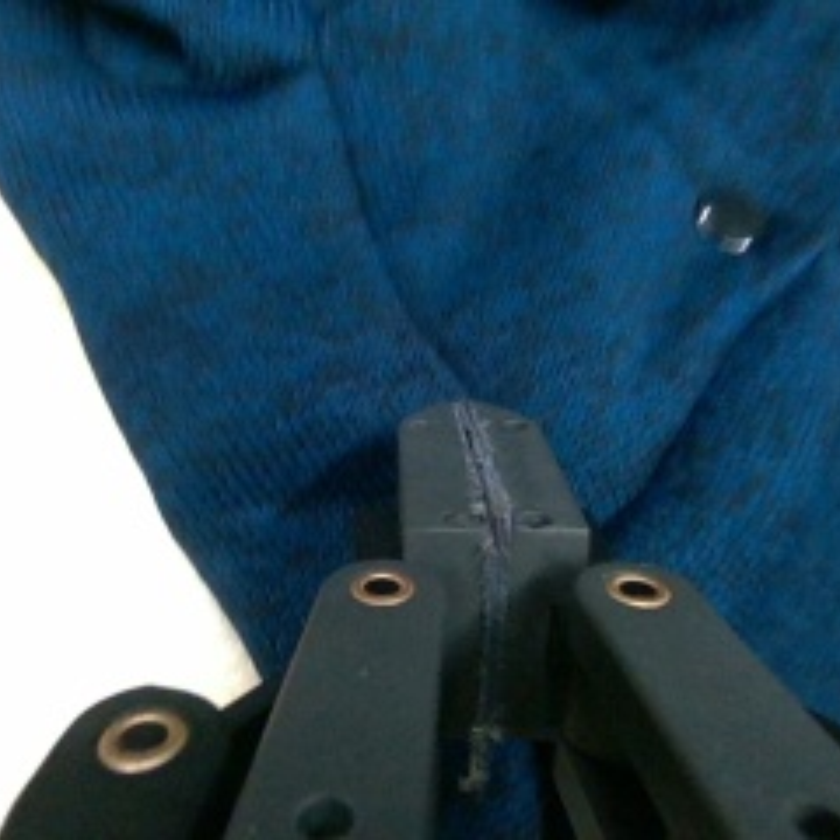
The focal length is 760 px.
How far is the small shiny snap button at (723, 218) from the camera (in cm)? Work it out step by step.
True span: about 1.1 cm
Opposite edges: (698, 201), (753, 238)
Span in the image = sqrt((753 - 698)^2 + (238 - 201)^2) = 66 px
Depth = focal length * true span / span in the image = 760 * 1.1 / 66 = 12.7 cm
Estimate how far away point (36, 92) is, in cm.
12.1
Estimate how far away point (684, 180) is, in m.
0.133
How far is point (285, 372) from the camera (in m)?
0.099
